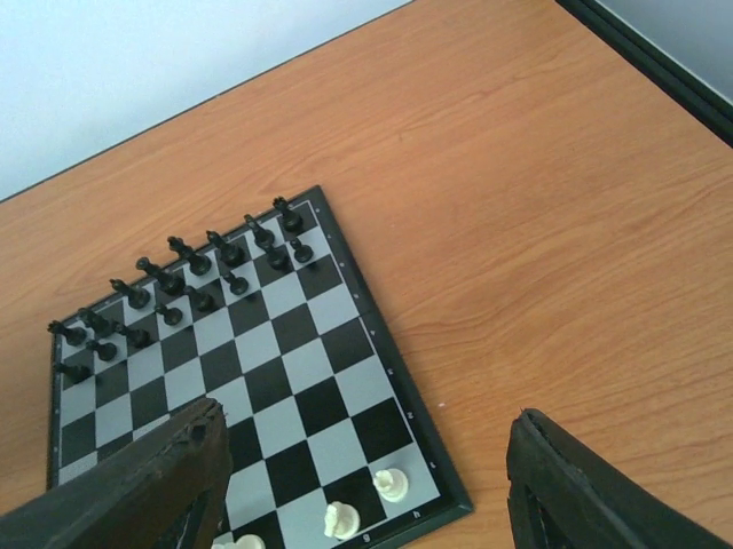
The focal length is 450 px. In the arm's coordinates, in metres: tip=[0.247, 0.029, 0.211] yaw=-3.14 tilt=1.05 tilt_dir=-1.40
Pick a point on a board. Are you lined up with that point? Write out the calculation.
Board: at (299, 359)
Spot straight below the gripper: (469, 497)
Error right in the image ~ -0.110 m
Error up in the image ~ 0.091 m
Image right, in the arm's axes = (cos(yaw), sin(yaw)) = (cos(-3.14), sin(-3.14)) = (-1.000, -0.002)
Image up, in the arm's axes = (-sin(yaw), cos(yaw)) = (0.002, -1.000)
Move = error right * image right + error up * image up = -0.110 * (-1.000, -0.002) + 0.091 * (0.002, -1.000) = (0.110, -0.091) m
Goal = tip + move = (0.247, 0.029) + (0.110, -0.091) = (0.357, -0.062) m
Distance to move = sqrt(0.110**2 + (-0.091)**2) = 0.143 m
Lined up (within 0.02 m)? 0.143 >= 0.02, so no
